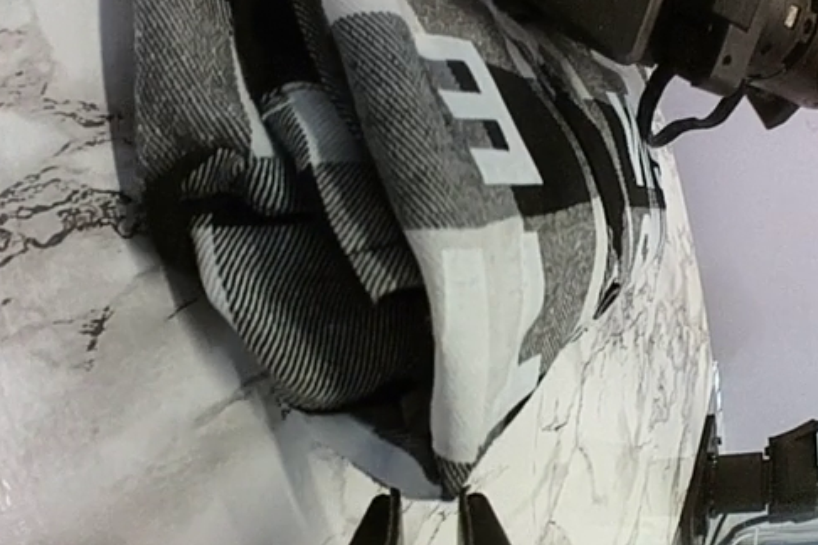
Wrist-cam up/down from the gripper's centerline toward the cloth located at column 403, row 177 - Up
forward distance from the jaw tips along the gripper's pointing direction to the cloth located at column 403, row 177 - 2.0 cm
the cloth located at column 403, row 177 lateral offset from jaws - Left: 0.5 cm
